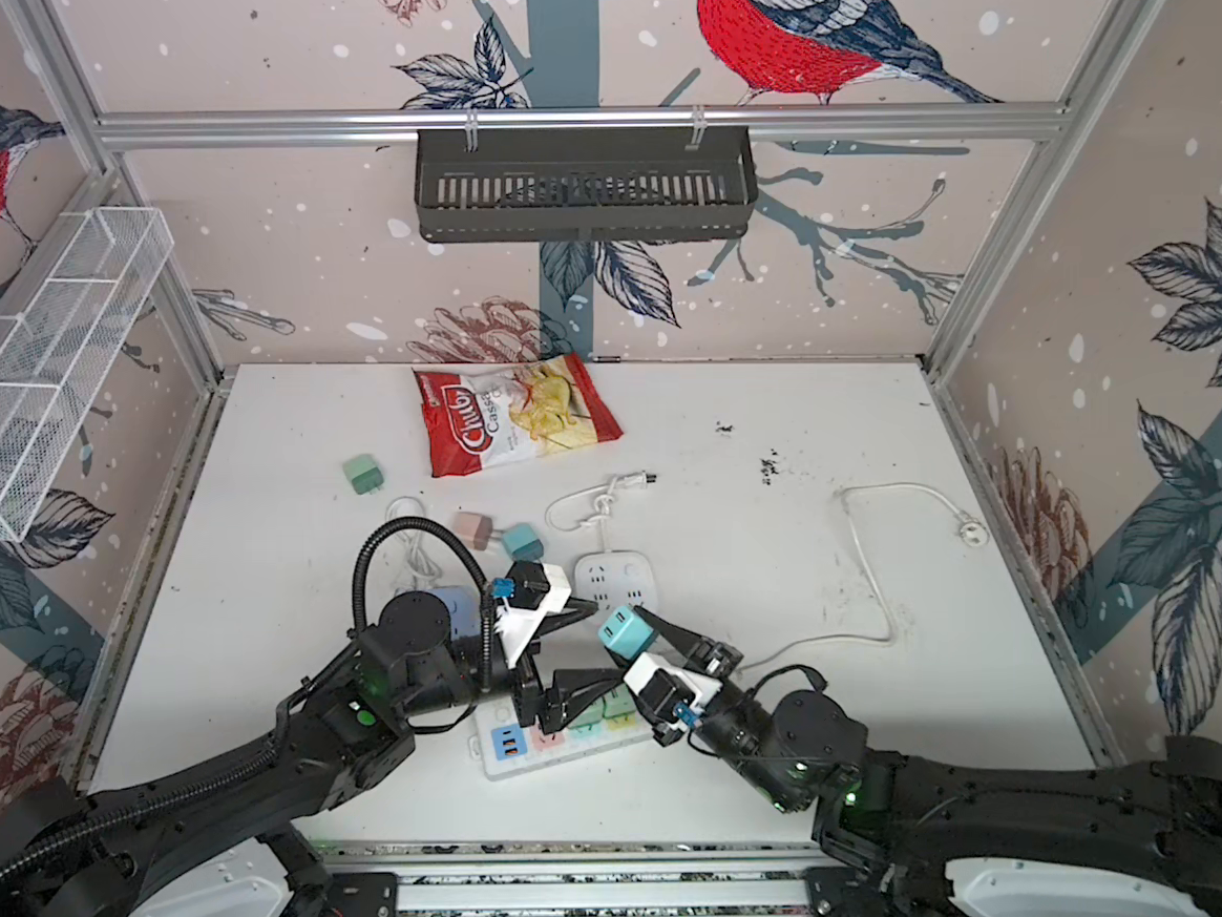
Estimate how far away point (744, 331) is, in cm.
122.7
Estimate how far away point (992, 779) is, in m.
0.550
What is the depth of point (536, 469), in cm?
109.6
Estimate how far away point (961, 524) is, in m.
1.026
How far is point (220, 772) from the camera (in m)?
0.518
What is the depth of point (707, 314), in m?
1.213
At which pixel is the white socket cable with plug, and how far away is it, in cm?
(572, 509), 105.4 cm
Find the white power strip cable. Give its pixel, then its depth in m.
(972, 533), 1.005 m
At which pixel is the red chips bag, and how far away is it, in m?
(473, 418), 1.099 m
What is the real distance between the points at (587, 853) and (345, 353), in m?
0.822
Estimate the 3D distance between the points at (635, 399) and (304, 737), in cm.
74.3
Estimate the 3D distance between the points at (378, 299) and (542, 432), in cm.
33.8
